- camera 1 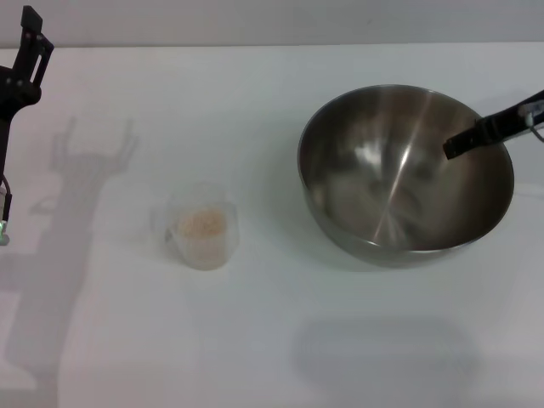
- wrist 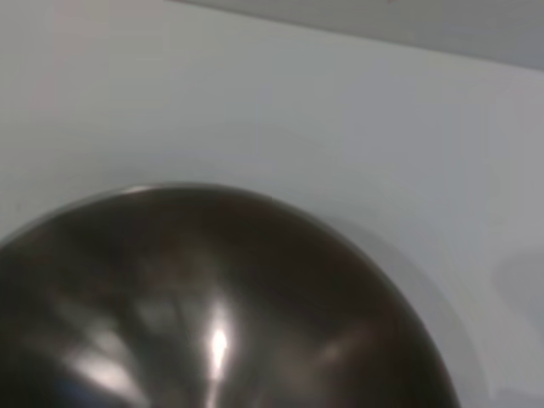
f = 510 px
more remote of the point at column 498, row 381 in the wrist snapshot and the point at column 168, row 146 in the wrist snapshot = point at column 168, row 146 in the wrist snapshot
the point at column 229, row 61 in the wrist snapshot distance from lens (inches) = 15.5
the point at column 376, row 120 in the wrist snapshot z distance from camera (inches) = 14.7
